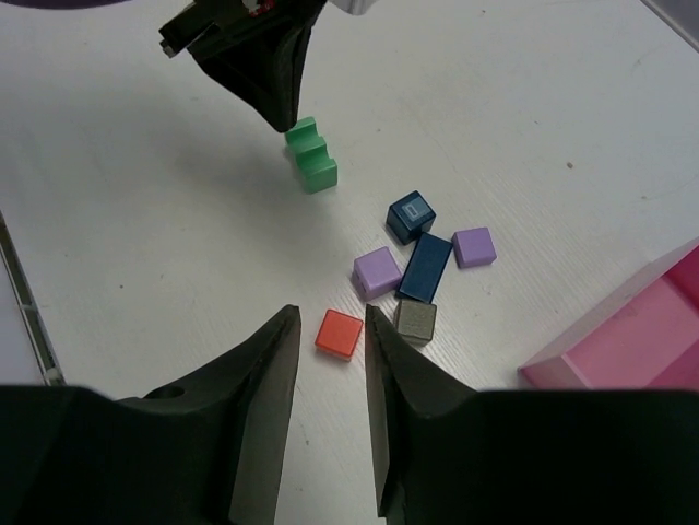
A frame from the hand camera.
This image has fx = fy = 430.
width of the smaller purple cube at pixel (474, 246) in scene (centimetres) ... 3.2
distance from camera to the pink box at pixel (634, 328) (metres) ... 0.356
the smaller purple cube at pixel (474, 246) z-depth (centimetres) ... 36.5
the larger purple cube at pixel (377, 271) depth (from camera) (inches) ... 13.4
